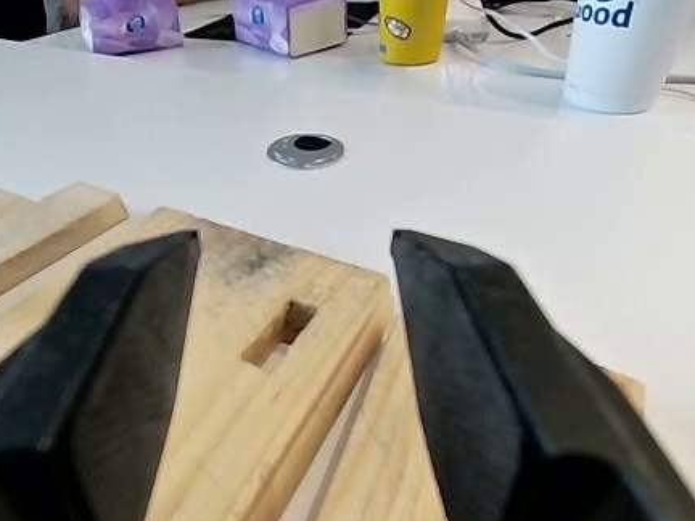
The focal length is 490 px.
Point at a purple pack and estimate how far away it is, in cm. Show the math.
Location: (132, 16)
Opposite edges: (80, 25), (177, 11)
Span in pixels = sqrt((177 - 80)^2 + (25 - 11)^2) = 98 px
Physical span: about 12.7 cm
Depth = focal length * physical span / span in pixels = 490 * 12.7 / 98 = 63.5 cm
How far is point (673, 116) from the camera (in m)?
0.38
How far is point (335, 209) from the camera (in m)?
0.30
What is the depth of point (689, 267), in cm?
23.5
